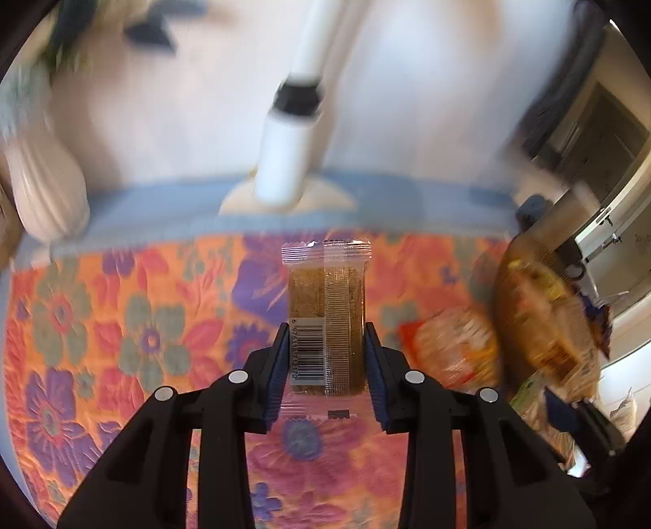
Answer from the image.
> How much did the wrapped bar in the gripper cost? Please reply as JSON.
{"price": null, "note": "The photo doesn't show what the bar cost, so I can't tell."}
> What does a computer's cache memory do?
It keeps frequently used data close to the processor so it can be reached more quickly.
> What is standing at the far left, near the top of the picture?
It is a white, ridged vase with some greenery in it.
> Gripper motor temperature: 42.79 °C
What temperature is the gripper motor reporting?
42.79 °C
> Which is closest to the camera between the brown bar located at (326, 309) and pixel (129, 161)?
The brown bar located at (326, 309)
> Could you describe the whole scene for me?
A black two-fingered gripper is holding a brown bar in a clear wrapper above a surface covered with a bright orange floral cloth. Behind it are a white pole on a round base and a white vase, while a basket of packaged items and another packet sit to the right.
> Let me know the depth of pixel (209, 148). (Unit: inches)
~9.2 in
> How far is pixel (402, 278) from me, looking through this camera in inches?
~9.6 in
